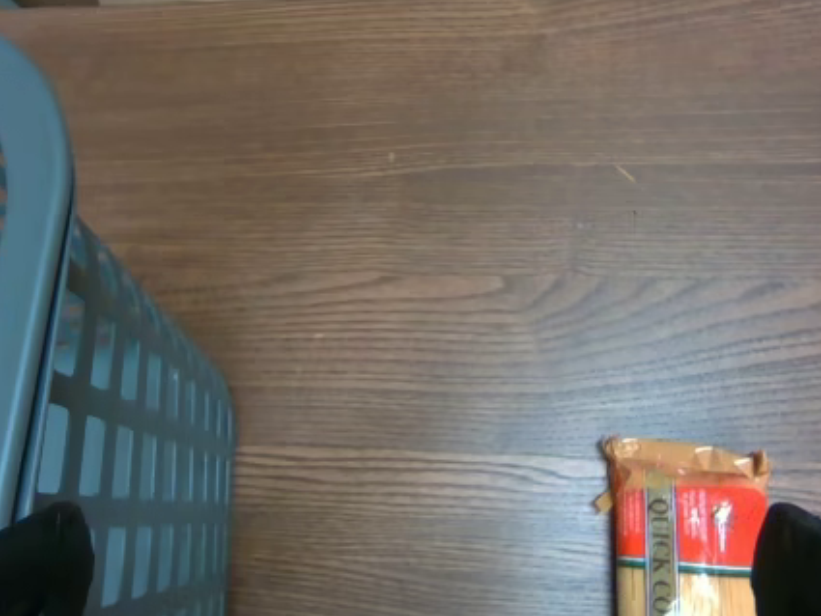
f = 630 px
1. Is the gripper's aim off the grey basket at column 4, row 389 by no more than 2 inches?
No
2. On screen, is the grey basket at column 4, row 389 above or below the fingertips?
Above
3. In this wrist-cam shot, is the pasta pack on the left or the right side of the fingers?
Right
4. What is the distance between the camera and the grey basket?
5.9 inches
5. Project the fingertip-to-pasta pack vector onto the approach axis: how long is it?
7.8 inches
